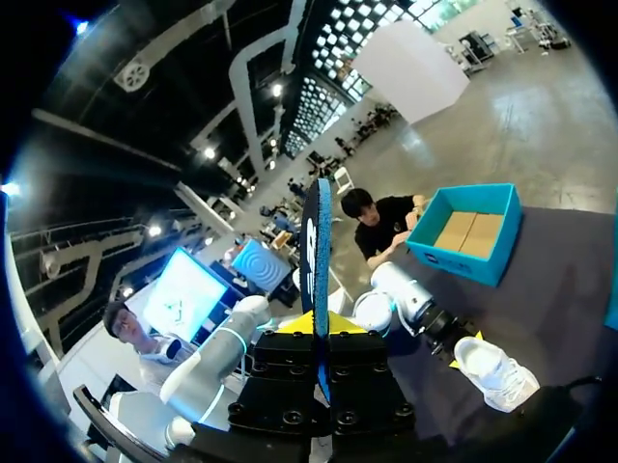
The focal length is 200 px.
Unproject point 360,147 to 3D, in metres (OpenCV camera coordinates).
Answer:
(1.368, -3.244, 6.715)

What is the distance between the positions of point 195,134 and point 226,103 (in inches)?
50.86

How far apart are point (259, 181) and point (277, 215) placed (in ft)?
13.009

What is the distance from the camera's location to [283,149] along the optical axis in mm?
7025

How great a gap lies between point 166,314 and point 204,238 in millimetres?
5220

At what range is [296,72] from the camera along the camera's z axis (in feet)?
17.843

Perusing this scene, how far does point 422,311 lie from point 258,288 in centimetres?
446.5

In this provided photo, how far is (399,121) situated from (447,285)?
7211mm

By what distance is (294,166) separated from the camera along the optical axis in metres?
6.820

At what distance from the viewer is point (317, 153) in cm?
680.9

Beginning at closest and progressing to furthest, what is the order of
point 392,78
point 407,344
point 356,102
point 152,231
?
point 407,344 < point 392,78 < point 152,231 < point 356,102

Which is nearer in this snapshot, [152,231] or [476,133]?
[476,133]

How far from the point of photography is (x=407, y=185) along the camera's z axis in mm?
3166

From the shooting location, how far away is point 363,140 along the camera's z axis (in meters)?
6.606

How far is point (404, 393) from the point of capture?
0.432 metres

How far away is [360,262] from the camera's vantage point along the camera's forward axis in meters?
2.758

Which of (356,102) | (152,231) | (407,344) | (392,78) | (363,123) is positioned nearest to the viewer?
(407,344)

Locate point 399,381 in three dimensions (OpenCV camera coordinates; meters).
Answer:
(0.236, 0.444, 0.476)

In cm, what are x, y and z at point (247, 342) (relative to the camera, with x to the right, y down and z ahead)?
(-19.9, 28.2, 46.3)

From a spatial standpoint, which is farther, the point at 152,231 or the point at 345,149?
the point at 345,149

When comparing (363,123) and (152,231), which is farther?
(363,123)

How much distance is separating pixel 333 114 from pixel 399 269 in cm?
744.1

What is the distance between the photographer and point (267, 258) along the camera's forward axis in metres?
3.250
